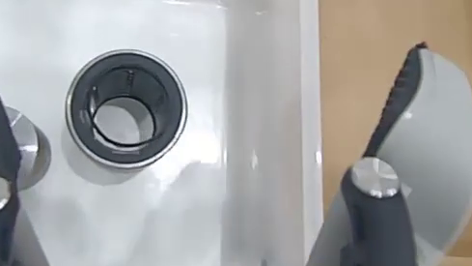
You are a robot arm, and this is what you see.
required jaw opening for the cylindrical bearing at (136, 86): 5cm
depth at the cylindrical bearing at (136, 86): 22cm
